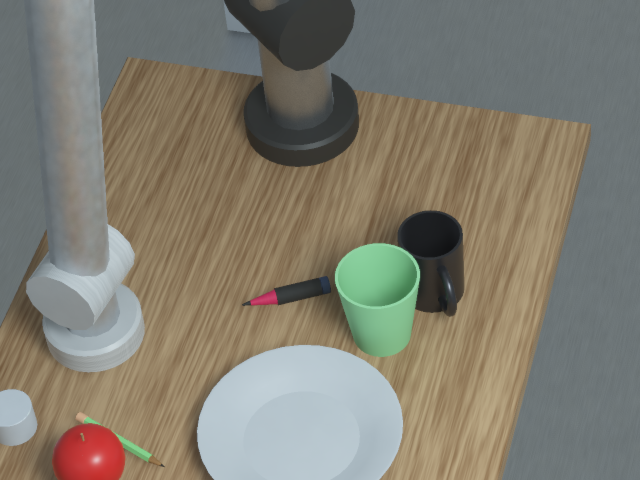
what is distance between the plate at x=300, y=418 and the mug at x=435, y=259
A rough figure will do. Say it as you would aloud.
Answer: Twenty-one centimetres.
What distance is there between the cup at x=380, y=287 and the marker at x=293, y=292? A rough figure will do. Say it as you would aloud.
Answer: Ten centimetres.
farther from camera: point x=610, y=158 or the marker at x=293, y=292?
Answer: Point x=610, y=158.
Please compute the straight-line distance between point x=428, y=169 and point x=138, y=331. A rough figure will do. Say it as you would aloud.
Answer: Thirty-eight centimetres.
Find the distance between the mug at x=435, y=259 and the camera. A rough figure will do. Say it as you would aloud.
Answer: Two hundred eight centimetres.
So how far away from us is point x=428, y=169 in this picture? A rough figure will do. Say it as you would aloud.
Answer: Two hundred twenty-eight centimetres.
Estimate the distance between the camera and the plate at x=300, y=418. A rough figure will do. Say it as you would aloud.
Answer: Two hundred six centimetres.
